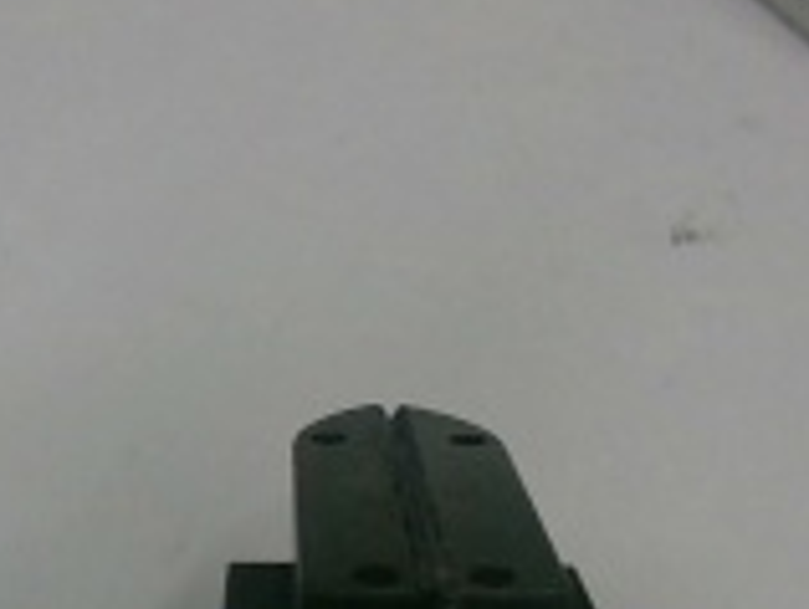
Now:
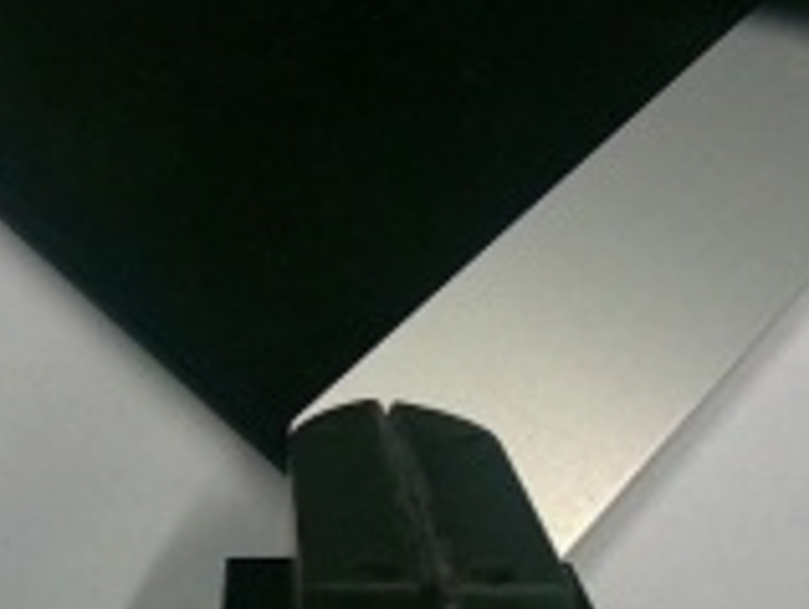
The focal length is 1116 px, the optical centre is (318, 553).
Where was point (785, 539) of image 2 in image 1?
out of view
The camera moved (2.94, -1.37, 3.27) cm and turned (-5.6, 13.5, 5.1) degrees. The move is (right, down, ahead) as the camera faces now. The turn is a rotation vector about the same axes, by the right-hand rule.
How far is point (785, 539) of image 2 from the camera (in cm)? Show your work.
Match in image 1: out of view, so can't triangulate
Depth ≈ 12.2 cm
